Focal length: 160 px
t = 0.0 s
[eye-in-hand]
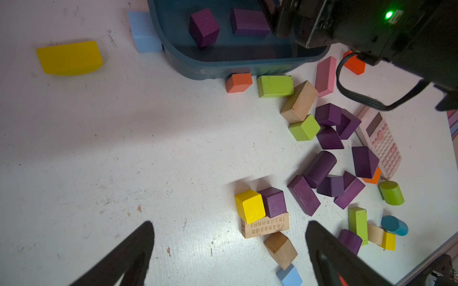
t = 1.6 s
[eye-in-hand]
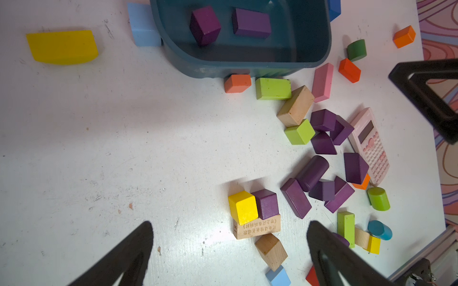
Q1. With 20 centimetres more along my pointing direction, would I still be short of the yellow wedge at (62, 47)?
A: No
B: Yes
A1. A

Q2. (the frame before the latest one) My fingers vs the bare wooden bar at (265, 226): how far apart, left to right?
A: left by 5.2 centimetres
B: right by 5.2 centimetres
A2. B

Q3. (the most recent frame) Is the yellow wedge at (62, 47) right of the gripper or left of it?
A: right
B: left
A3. B

